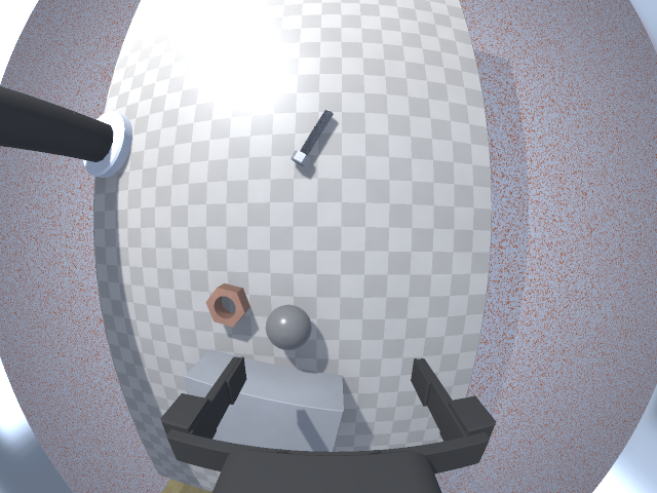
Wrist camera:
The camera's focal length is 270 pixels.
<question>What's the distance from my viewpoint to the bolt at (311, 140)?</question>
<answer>approximately 0.249 metres</answer>
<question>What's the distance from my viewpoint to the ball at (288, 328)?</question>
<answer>approximately 0.232 metres</answer>
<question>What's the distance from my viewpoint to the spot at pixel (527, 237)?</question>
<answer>approximately 1.136 metres</answer>
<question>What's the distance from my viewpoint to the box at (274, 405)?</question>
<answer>approximately 0.216 metres</answer>
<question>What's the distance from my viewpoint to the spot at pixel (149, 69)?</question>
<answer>approximately 0.253 metres</answer>
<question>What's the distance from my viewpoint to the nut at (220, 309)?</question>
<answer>approximately 0.267 metres</answer>
